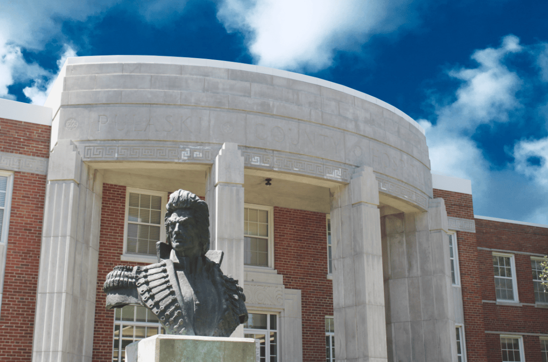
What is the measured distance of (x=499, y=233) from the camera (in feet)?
75.1

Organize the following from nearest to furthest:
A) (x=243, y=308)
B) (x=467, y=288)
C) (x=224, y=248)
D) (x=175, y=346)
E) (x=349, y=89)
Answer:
(x=175, y=346) → (x=243, y=308) → (x=224, y=248) → (x=349, y=89) → (x=467, y=288)

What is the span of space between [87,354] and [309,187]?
24.1 feet

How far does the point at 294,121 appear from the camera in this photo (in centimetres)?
1501

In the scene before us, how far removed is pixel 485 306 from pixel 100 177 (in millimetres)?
14280

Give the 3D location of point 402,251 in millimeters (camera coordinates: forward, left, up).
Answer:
(18038, -3855, -2127)

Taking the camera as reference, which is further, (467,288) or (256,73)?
(467,288)

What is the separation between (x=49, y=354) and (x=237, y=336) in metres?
3.92

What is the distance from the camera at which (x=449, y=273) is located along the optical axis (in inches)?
699

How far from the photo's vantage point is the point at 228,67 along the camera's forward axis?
1483cm

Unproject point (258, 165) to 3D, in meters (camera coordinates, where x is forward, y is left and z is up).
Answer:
(14.27, 0.37, 0.36)

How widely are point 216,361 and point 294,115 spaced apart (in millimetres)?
10860

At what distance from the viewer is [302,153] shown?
48.8 ft

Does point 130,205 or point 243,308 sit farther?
point 130,205

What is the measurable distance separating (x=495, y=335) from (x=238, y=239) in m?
12.7

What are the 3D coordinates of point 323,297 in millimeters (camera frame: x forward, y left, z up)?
(19204, -1586, -3738)

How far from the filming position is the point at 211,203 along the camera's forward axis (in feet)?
44.9

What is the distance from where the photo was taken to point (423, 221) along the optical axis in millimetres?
17872

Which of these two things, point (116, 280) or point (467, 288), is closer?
point (116, 280)

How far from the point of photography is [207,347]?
15.1 feet

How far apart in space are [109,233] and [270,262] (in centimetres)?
507

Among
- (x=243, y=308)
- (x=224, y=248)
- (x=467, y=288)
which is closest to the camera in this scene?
(x=243, y=308)

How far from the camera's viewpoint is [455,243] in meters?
20.4
